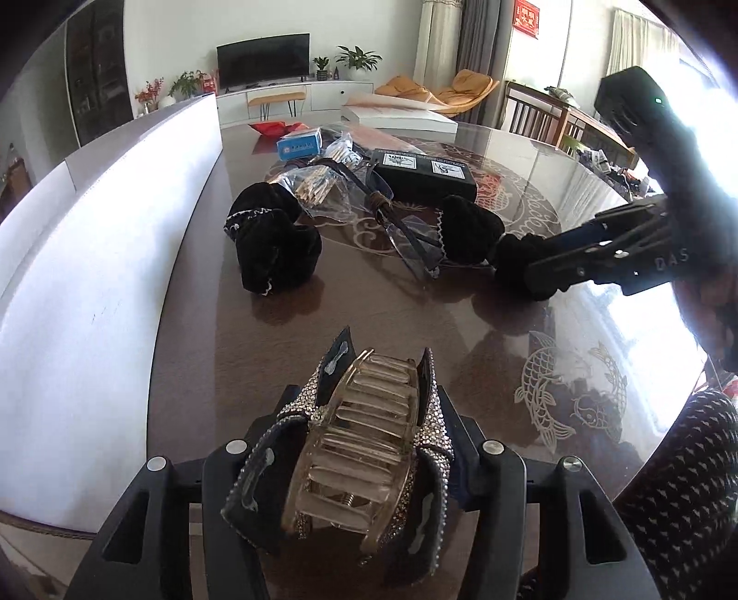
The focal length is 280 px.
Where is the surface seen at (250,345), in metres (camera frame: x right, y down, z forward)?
(-0.063, 0.016, 0.153)

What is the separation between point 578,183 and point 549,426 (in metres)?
0.586

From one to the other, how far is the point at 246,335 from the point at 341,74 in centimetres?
310.7

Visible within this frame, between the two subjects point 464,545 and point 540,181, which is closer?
point 464,545

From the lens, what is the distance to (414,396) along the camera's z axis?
0.095 m

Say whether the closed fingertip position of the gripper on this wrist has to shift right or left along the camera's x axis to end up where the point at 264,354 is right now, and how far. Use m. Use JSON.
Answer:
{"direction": "left", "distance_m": 0.054}

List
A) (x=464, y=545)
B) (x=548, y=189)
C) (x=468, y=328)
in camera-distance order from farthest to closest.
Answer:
(x=548, y=189) → (x=468, y=328) → (x=464, y=545)

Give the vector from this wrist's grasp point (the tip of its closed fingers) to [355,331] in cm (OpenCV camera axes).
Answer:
(-0.3, -2.7, 3.3)

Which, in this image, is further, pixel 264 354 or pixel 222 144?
pixel 222 144

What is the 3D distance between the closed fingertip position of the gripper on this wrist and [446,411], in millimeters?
50

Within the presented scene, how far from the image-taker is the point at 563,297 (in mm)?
195

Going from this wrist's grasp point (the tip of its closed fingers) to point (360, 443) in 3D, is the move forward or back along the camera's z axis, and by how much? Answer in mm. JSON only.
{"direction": "back", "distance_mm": 52}

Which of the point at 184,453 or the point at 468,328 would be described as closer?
the point at 184,453

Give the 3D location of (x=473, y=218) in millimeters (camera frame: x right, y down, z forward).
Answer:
(78, -70, 178)

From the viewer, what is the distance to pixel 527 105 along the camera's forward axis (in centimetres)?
155.8

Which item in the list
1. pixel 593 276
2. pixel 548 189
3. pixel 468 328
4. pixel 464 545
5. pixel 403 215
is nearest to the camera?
pixel 464 545

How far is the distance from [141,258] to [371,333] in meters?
0.153

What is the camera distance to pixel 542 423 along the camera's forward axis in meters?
0.131

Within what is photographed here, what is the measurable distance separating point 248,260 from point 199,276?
61mm

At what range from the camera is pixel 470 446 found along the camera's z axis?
2.97 inches

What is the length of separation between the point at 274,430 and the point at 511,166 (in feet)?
1.668

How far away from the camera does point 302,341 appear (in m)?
0.157

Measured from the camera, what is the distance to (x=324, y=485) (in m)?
0.069

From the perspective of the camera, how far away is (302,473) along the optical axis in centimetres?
7.0

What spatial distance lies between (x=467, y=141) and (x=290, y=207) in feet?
1.414

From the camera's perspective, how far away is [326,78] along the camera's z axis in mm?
2052

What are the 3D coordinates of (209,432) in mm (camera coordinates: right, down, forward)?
(-76, 57, 120)
